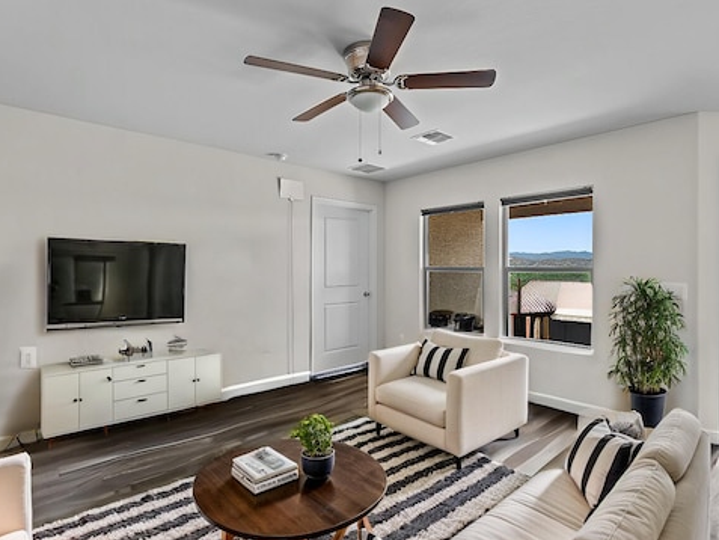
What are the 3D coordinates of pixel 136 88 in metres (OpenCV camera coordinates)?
(-1.48, -1.21, 2.91)

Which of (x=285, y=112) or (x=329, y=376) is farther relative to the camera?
(x=329, y=376)

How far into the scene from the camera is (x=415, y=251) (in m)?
5.53

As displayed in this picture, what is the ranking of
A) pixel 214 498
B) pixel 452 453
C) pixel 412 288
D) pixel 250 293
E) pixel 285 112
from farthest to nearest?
pixel 412 288, pixel 250 293, pixel 285 112, pixel 452 453, pixel 214 498

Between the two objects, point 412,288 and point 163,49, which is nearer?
point 163,49

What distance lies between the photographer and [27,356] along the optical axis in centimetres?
333

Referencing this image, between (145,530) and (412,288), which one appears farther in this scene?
(412,288)

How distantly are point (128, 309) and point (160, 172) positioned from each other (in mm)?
1269

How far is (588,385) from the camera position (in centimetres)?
379

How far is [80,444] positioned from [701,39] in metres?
4.70

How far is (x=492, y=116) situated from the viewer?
3.34 m

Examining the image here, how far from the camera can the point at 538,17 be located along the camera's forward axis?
203cm

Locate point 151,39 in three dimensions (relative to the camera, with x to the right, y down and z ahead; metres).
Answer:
(-1.09, -1.21, 2.31)

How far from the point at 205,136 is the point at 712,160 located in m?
4.14

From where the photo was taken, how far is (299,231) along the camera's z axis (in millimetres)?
4989

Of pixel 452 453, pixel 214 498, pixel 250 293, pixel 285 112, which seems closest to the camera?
pixel 214 498

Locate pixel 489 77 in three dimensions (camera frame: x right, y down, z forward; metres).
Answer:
(0.61, -0.90, 2.00)

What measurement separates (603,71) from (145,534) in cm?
356

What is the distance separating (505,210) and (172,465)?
3.80m

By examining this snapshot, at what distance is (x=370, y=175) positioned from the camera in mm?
5501

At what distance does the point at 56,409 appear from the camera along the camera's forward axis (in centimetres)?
321

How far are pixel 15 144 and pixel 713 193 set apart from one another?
5270mm

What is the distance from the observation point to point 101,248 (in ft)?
11.9
